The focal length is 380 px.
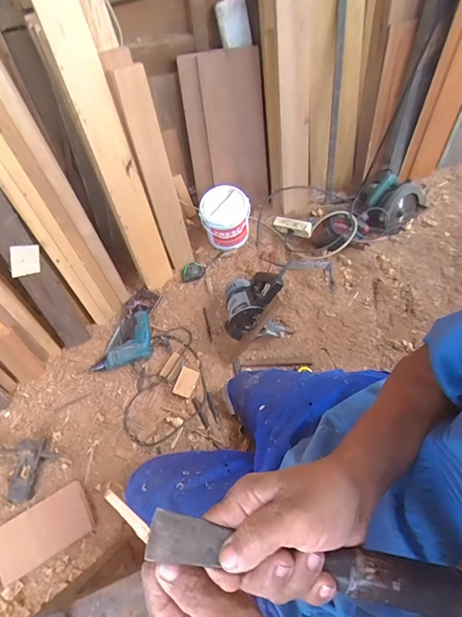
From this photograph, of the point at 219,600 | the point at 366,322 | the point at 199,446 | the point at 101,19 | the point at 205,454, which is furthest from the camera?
the point at 366,322

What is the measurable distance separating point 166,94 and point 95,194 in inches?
17.47

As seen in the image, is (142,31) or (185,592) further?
(142,31)

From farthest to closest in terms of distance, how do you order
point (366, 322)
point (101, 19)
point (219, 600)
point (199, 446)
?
point (366, 322) > point (199, 446) > point (101, 19) > point (219, 600)

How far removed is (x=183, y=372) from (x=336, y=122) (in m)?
1.05

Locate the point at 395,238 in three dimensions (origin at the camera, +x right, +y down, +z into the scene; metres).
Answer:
(0.681, -0.290, 1.562)

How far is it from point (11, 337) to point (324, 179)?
4.222 feet

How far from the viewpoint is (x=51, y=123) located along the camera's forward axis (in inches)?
49.17

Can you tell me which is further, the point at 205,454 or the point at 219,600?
the point at 205,454

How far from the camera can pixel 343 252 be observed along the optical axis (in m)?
1.49

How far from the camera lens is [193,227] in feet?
5.15

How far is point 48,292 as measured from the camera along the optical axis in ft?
3.97

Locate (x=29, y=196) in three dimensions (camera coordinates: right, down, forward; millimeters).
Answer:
(-542, -302, 1013)

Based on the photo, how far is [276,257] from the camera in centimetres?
152.7

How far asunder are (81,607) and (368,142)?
5.103 ft

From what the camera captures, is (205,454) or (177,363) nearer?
(205,454)

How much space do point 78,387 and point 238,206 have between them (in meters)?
0.86

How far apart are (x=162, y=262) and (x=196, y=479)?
3.162 feet

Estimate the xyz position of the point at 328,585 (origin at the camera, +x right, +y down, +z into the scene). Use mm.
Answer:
(65, 186, 253)

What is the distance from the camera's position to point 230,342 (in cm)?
138.3

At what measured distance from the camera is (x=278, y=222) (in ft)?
5.00

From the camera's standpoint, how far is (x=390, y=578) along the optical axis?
0.854 feet

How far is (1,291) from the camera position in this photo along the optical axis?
110.3 centimetres
